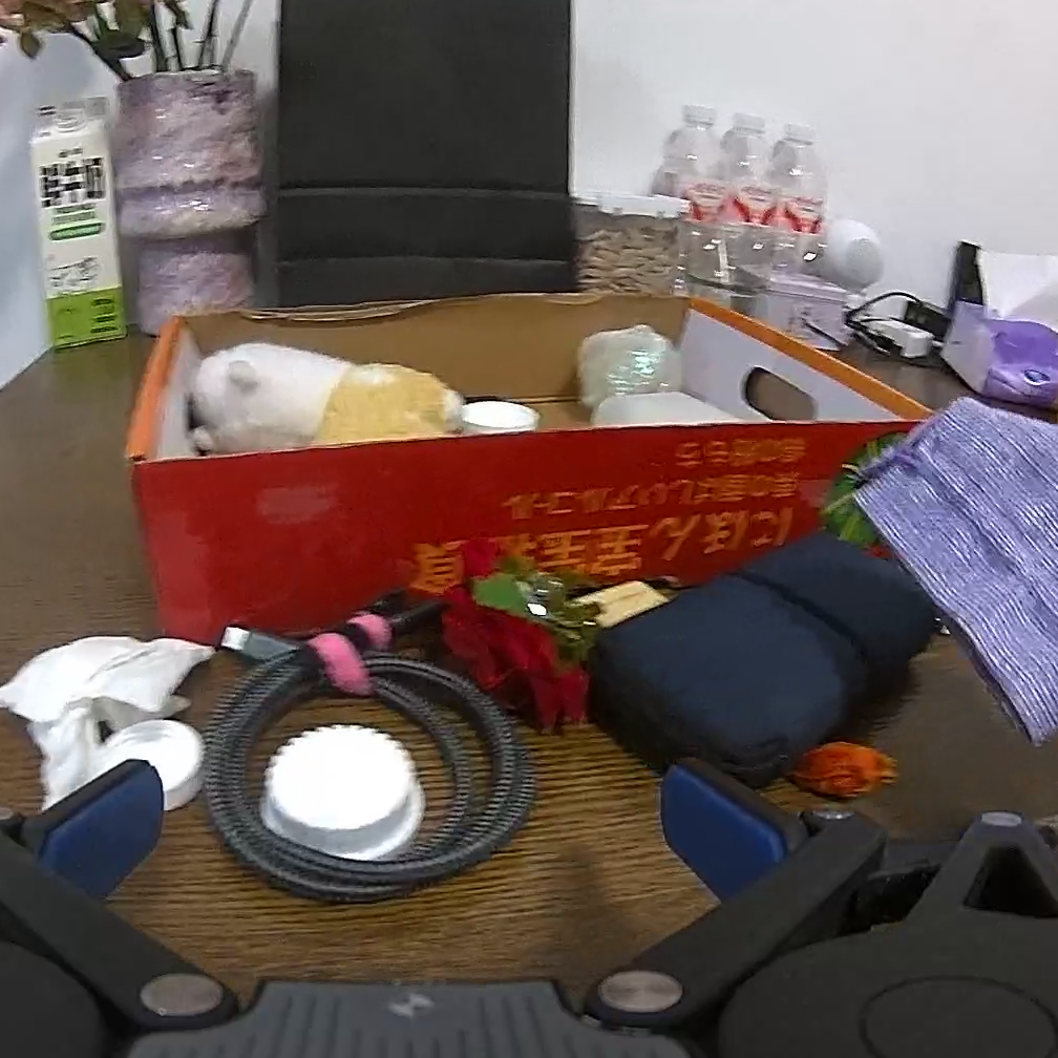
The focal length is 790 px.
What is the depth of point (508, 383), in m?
0.47
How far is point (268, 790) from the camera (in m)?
0.19
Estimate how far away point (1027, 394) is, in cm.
57.2
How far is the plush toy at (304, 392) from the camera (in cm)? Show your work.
Real size ≈ 11.0 cm
Endpoints: (193, 401), (441, 383)
Size in the image = √((441 - 193)² + (401 - 383)²) = 249 px
Depth = focal length × real size / size in the image = 790 × 11.0 / 249 = 34.9 cm
